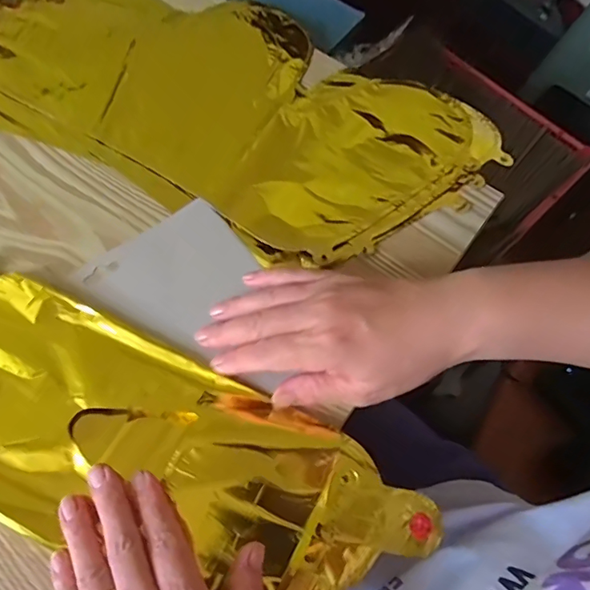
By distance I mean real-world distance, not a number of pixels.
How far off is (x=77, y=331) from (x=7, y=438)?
80mm

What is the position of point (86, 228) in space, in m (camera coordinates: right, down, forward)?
(-0.155, -0.048, 0.361)

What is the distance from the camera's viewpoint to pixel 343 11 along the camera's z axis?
570 mm

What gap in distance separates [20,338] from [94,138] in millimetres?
182

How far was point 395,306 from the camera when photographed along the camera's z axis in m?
0.288

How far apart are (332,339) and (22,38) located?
39.7 centimetres

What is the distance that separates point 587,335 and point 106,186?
349 millimetres

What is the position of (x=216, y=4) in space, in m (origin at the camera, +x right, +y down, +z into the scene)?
(-0.078, -0.270, 0.502)

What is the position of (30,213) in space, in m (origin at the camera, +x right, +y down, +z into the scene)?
(-0.199, -0.060, 0.361)

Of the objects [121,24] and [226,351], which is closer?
[226,351]

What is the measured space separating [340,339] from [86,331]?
0.167 metres

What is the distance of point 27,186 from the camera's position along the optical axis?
373mm

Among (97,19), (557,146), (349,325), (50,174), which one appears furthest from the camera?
(557,146)

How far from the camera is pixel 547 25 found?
1.834 m

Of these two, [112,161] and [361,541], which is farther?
[112,161]

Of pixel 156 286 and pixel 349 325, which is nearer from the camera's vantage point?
pixel 349 325

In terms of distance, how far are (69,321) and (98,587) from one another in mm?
167

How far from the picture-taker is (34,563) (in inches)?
9.70

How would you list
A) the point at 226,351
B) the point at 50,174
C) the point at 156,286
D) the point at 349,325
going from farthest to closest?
the point at 50,174 > the point at 156,286 > the point at 226,351 > the point at 349,325

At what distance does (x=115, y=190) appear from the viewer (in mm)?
383

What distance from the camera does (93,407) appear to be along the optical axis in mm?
286

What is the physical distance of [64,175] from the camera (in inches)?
15.10

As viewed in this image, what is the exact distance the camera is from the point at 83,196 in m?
0.376
